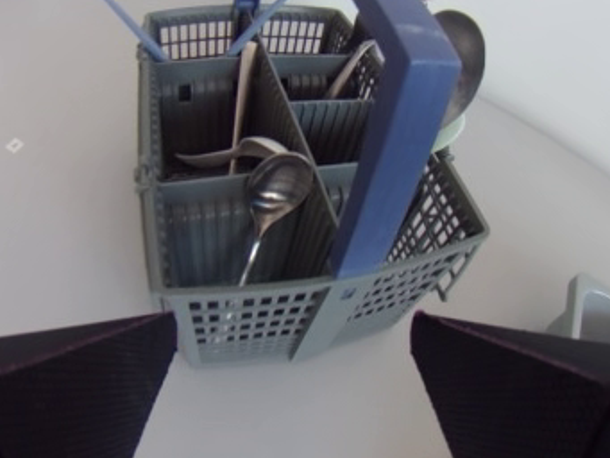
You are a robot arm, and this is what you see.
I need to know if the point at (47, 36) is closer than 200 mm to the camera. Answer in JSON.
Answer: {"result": false}
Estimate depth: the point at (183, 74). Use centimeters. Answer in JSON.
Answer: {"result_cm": 23.7}
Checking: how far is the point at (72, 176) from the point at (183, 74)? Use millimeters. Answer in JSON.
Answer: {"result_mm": 141}
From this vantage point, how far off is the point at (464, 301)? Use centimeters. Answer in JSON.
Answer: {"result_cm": 29.4}
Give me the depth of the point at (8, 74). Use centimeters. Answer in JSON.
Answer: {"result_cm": 35.8}
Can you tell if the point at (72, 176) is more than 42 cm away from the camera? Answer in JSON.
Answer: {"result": false}
